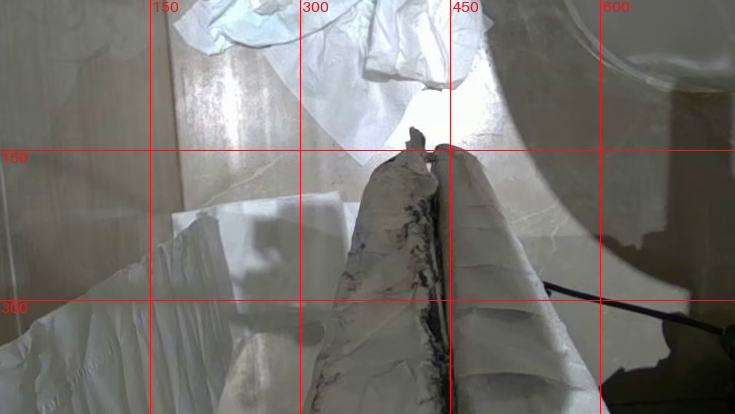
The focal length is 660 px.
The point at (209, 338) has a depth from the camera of 15.8 in.
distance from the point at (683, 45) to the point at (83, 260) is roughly 18.2 in
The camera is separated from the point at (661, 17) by 19.4 in.
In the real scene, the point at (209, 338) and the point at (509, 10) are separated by 15.8 in, point to point.
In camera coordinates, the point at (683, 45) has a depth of 19.8 in.
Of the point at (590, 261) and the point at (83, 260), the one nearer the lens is the point at (83, 260).
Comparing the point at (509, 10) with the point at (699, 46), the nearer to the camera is the point at (699, 46).
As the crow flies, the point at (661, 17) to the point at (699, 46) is 1.4 in.
